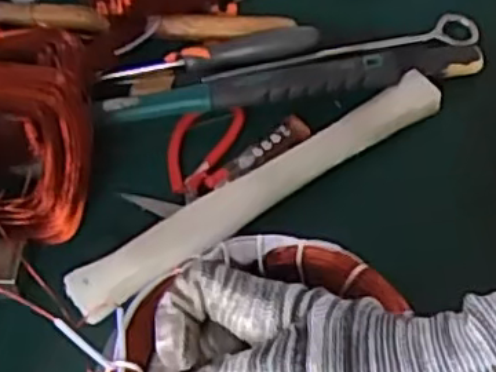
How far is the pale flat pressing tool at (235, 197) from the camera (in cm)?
57.0
